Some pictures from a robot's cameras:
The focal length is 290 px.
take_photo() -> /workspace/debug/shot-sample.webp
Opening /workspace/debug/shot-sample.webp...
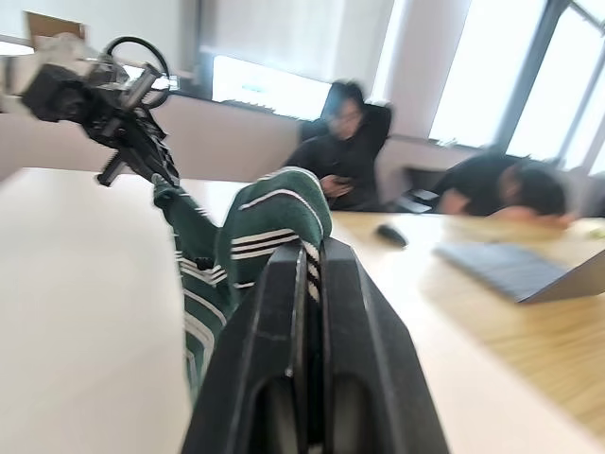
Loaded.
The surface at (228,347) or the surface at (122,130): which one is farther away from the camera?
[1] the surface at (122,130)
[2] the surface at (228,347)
[1] the surface at (122,130)
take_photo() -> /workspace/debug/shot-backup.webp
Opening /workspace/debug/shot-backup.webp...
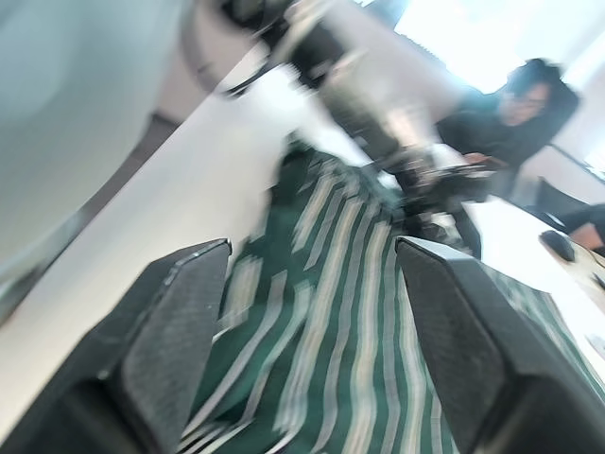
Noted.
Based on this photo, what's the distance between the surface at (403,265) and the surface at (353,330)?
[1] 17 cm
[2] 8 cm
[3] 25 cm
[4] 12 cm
[4] 12 cm
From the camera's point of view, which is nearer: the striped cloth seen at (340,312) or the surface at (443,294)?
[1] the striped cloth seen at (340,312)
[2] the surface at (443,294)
[2] the surface at (443,294)
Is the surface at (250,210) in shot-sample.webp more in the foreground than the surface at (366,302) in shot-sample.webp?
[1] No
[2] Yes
[1] No
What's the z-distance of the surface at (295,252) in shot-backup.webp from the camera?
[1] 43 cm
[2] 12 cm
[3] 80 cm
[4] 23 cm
[4] 23 cm
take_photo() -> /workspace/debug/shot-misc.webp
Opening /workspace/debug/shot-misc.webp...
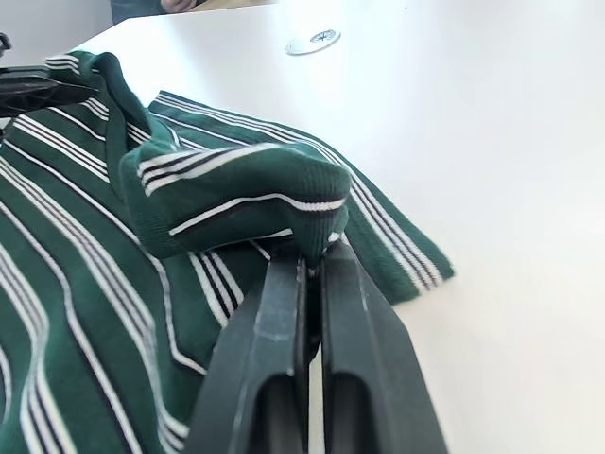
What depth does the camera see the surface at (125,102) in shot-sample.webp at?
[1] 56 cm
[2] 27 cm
[2] 27 cm
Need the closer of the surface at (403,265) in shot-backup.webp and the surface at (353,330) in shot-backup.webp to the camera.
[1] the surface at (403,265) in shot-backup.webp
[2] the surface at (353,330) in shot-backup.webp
[1] the surface at (403,265) in shot-backup.webp
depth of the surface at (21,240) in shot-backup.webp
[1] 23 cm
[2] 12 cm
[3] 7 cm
[2] 12 cm
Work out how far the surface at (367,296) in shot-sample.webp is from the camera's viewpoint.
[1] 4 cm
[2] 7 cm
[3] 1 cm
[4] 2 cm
[2] 7 cm
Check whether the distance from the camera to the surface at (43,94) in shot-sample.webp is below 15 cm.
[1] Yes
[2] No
[2] No
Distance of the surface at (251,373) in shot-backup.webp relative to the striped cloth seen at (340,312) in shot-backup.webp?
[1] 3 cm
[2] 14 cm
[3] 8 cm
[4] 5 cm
[3] 8 cm
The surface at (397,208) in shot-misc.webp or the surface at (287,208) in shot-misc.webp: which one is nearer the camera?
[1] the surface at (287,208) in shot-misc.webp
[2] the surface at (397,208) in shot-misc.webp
[1] the surface at (287,208) in shot-misc.webp
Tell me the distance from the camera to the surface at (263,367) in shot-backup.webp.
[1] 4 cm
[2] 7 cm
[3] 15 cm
[3] 15 cm
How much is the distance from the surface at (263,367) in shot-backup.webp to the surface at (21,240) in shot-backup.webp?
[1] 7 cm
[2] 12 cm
[2] 12 cm
